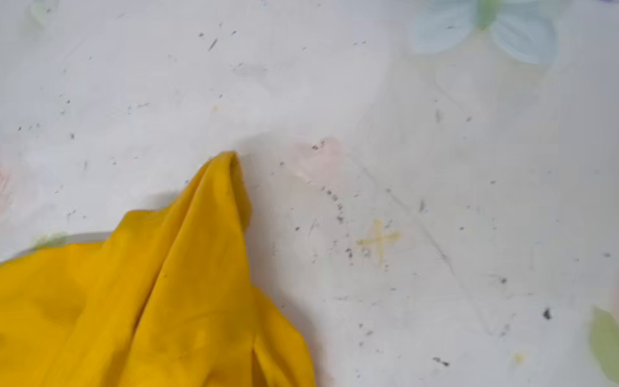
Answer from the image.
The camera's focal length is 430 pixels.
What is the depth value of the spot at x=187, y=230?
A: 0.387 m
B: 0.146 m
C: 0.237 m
C
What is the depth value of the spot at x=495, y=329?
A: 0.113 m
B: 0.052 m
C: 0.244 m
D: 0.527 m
C
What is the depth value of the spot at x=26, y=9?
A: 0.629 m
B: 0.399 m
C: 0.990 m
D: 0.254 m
B
